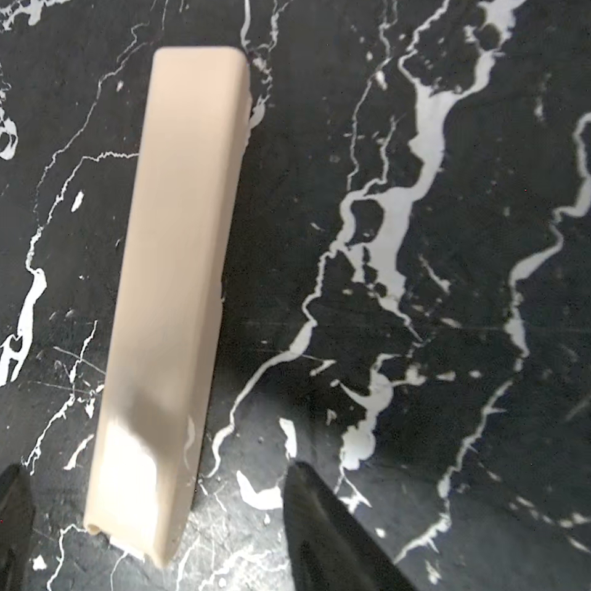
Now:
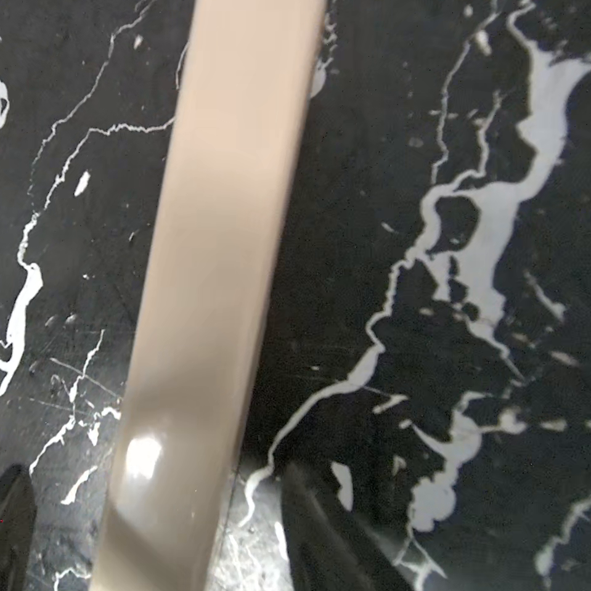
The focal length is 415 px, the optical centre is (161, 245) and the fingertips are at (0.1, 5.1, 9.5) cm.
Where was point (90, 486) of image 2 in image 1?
[87, 453]
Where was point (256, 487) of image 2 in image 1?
[221, 443]
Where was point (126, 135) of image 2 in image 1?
[111, 160]
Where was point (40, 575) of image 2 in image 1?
[47, 532]
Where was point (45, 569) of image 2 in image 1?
[52, 526]
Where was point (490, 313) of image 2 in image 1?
[395, 290]
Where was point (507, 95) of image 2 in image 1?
[400, 119]
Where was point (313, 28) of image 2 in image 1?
[235, 80]
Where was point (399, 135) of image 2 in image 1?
[321, 153]
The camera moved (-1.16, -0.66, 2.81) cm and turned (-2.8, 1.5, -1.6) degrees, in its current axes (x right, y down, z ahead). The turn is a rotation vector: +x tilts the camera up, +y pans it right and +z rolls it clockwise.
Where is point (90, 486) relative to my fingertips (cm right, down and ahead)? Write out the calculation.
Match in image 1: (87, 453)
Lens distortion: small
Corrected for the turn = (87, 453) rotated by (2.8, -1.5, 1.6) degrees = (72, 427)
Disparity in y = 427 - 486 = -59 px
Pixels from centre = 427 - 245 = 182 px
Depth = (focal length · move down - pixels from centre · move ahead) / disparity = (415 · (-0.66) - 182 · 2.81) / (-59) = (-273.9 - 511.42) / (-59) = -785.32 / (-59) = 13.3 cm
Right of the camera ≈ -2.3 cm
Down from the camera ≈ 7.2 cm
Offset = (right, down, depth) - fingertips = (-2.3, 7.2, 13.3) - (0.1, 5.1, 9.5) = (-2.4, 2.1, 3.8) cm
Between the fingers? no
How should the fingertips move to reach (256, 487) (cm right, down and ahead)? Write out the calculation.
Match in image 1: (221, 443)
Lens distortion: small
Corrected for the turn = (221, 443) rotated by (2.8, -1.5, 1.6) degrees = (204, 419)
Disparity in y = 419 - 487 = -68 px
Pixels from centre = 419 - 245 = 174 px
Depth = (focal length · move down - pixels from centre · move ahead) / disparity = (415 · (-0.66) - 174 · 2.81) / (-68) = (-273.9 - 488.94) / (-68) = -762.84 / (-68) = 11.2 cm
Right of the camera ≈ 2.6 cm
Down from the camera ≈ 6.1 cm
Offset = (right, down, depth) - fingertips = (2.6, 6.1, 11.2) - (0.1, 5.1, 9.5) = (2.5, 1.0, 1.7) cm
Between the fingers? maybe
